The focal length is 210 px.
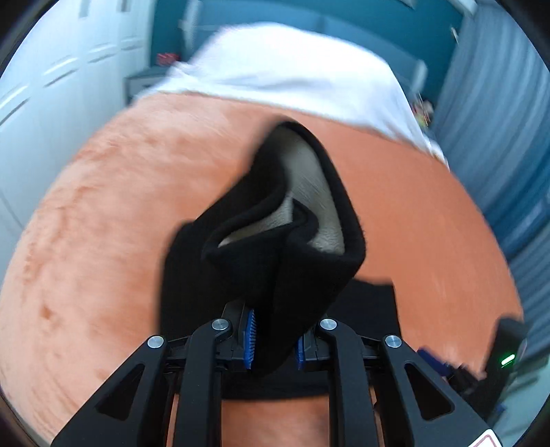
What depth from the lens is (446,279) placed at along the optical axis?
362mm

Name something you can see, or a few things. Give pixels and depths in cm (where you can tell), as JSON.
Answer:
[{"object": "orange blanket", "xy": [102, 224], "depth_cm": 28.1}, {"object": "white sheet", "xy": [292, 65], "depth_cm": 74.5}, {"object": "black pants", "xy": [285, 261]}]

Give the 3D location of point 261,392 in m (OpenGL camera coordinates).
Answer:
(-0.017, -0.185, -0.190)

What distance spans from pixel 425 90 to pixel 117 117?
234.6cm

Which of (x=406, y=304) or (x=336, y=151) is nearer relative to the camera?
(x=406, y=304)

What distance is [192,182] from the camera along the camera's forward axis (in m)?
0.390

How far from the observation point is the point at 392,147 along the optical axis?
2.589 feet

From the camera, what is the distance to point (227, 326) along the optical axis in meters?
0.072

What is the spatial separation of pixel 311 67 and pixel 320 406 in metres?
1.099

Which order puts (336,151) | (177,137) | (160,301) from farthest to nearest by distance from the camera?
1. (336,151)
2. (177,137)
3. (160,301)

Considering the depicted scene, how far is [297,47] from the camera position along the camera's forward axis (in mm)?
749

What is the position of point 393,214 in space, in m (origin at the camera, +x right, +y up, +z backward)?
(0.284, 0.037, -0.462)

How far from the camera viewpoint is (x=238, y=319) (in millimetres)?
81

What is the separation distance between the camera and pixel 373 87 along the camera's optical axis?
778 millimetres

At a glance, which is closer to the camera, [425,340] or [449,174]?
[425,340]

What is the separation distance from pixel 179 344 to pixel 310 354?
0.166 ft

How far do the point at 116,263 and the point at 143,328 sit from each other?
11.0 cm

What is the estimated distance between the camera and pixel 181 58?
3.827 feet
